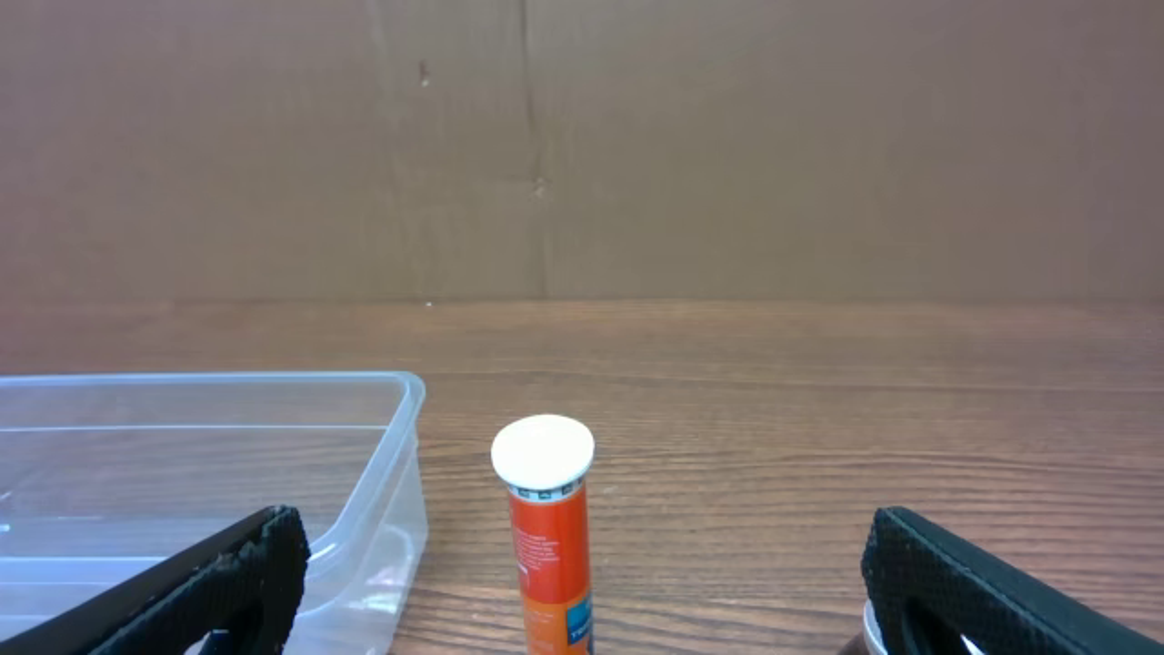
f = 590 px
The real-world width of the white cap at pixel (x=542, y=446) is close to 3.4 centimeters.
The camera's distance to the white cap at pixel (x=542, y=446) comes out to 19.8 centimeters.
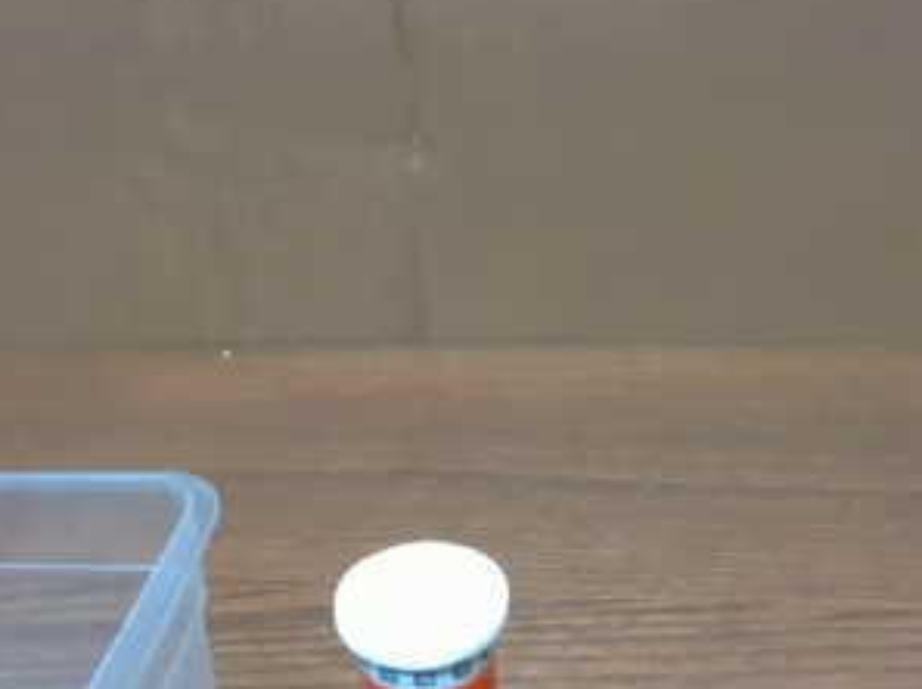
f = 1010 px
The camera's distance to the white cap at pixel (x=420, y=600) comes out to 19.8 centimeters.
